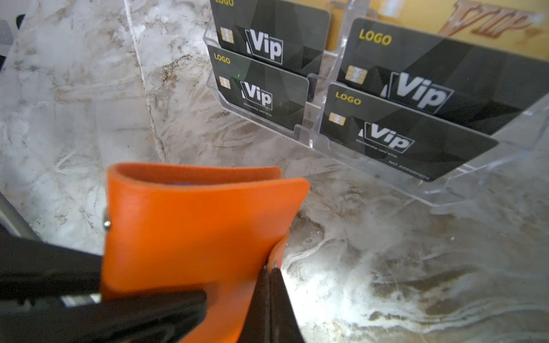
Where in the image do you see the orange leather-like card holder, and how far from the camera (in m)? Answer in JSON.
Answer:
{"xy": [190, 226], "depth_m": 0.061}

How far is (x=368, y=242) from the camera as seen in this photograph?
14.7cm

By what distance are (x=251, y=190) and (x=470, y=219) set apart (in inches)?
6.28

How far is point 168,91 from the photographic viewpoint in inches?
8.46

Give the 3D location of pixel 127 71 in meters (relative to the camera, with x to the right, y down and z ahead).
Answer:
(-0.176, -0.113, 0.235)

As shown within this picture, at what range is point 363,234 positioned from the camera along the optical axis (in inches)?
5.84

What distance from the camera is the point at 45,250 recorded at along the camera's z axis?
0.063 meters

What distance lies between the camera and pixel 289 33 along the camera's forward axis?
11.9 centimetres

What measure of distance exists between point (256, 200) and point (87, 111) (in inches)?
11.87

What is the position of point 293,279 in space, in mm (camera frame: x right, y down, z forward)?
(18, 84, 158)

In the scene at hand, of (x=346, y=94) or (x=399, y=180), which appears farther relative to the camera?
(x=399, y=180)

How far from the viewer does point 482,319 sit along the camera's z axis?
0.125m

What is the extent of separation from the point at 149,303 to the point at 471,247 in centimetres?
18.8

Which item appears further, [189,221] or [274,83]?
[274,83]

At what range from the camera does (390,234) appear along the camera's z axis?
5.64 inches

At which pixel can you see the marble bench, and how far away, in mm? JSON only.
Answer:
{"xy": [386, 267], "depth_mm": 142}

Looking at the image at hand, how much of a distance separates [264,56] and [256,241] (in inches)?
4.71

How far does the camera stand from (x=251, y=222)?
0.248ft

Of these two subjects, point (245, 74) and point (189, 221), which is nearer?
point (189, 221)
